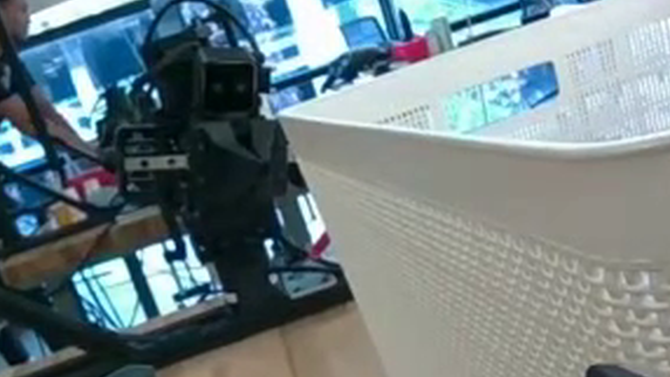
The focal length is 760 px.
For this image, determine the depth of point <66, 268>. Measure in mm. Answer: Looks like 1907 mm.
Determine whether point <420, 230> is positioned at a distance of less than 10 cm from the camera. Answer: No.
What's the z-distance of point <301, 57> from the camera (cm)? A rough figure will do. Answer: 463 cm, roughly.
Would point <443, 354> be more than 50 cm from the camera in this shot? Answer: No.
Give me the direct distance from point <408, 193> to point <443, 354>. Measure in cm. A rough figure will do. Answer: That's roughly 9 cm.
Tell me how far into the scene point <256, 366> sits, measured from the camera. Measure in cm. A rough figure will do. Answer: About 68 cm from the camera.
